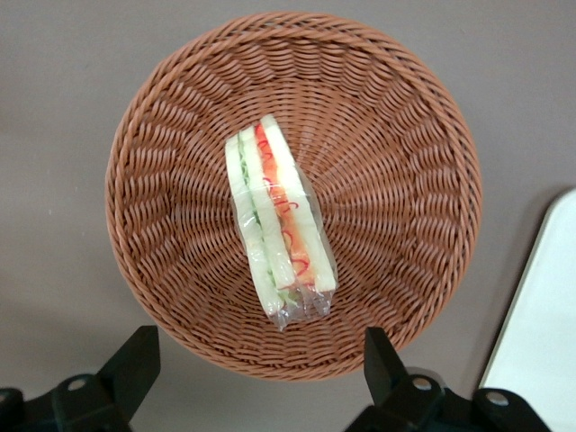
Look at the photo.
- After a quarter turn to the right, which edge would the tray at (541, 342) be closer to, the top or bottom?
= bottom
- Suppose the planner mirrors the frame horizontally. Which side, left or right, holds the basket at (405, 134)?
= left
